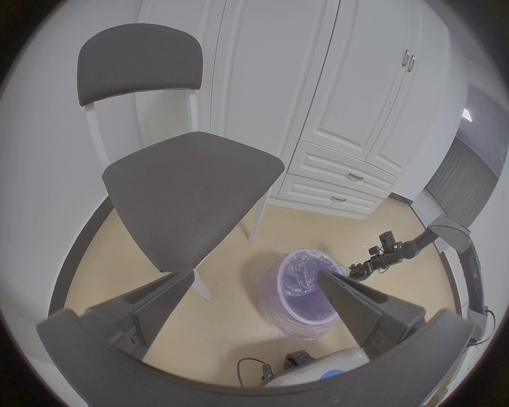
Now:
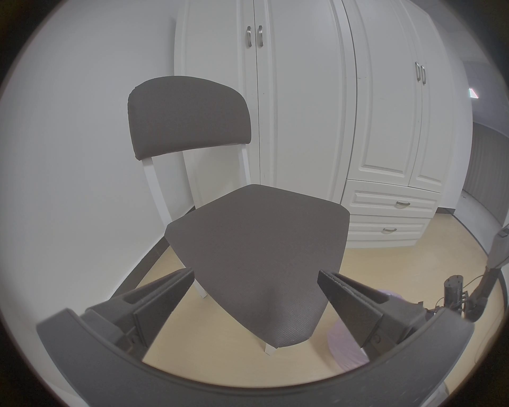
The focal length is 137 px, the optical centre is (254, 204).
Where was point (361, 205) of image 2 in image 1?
[311, 168]
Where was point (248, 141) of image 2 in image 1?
[198, 87]
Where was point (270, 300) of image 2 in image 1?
[166, 227]
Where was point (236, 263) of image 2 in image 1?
[149, 196]
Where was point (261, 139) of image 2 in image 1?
[214, 87]
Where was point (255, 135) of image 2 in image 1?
[208, 82]
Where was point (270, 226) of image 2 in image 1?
[194, 167]
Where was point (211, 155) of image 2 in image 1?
[162, 101]
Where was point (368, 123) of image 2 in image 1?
[332, 88]
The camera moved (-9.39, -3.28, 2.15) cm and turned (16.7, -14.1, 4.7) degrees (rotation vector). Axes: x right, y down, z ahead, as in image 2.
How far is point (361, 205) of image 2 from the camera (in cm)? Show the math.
Match in image 1: (311, 168)
Lens distortion: too large to triangulate
Depth by eye ≈ 58.6 cm
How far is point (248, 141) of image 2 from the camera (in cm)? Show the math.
Match in image 1: (198, 87)
Lens distortion: too large to triangulate
Depth by eye ≈ 48.7 cm
